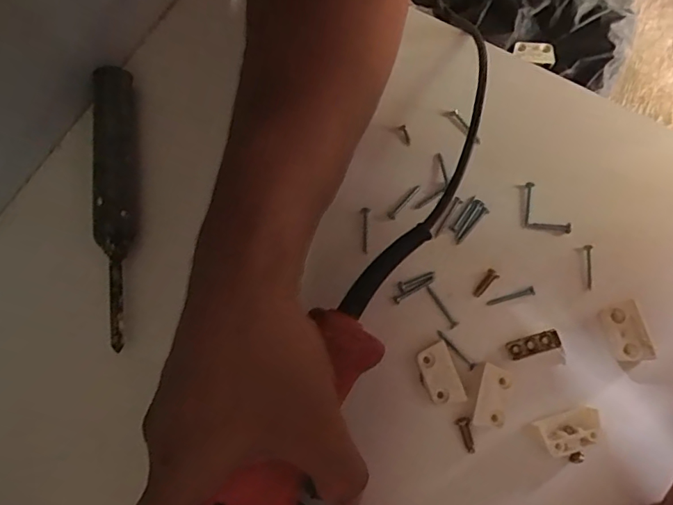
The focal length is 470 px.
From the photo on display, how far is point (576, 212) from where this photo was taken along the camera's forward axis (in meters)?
0.321

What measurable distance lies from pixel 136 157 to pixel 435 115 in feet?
0.702

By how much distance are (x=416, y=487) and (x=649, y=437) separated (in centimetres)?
14.8

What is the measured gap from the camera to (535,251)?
0.318 meters

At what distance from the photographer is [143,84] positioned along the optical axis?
35.0 cm

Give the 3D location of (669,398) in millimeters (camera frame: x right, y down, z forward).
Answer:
(208, 92, 288)

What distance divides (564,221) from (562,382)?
108mm

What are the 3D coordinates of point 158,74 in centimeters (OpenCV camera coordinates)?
(-13.3, -13.4, 36.0)

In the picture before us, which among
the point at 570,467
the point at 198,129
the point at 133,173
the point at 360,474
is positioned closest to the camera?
the point at 360,474

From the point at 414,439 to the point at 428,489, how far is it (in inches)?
1.13

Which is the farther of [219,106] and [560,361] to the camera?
[219,106]

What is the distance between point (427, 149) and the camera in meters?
0.339

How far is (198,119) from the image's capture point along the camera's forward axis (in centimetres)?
36.4

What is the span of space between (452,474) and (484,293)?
4.49 inches

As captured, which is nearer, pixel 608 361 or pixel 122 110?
pixel 608 361

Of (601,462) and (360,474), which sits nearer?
(360,474)

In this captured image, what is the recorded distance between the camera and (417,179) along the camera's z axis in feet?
1.098

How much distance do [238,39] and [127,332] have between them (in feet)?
0.789

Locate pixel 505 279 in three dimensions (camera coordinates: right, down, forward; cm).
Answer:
(11.3, 1.8, 31.2)

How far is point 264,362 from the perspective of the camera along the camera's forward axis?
0.206 m

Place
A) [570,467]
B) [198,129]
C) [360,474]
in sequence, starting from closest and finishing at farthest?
1. [360,474]
2. [570,467]
3. [198,129]

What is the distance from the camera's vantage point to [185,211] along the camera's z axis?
1.132 feet

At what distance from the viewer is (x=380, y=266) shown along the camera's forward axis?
269mm
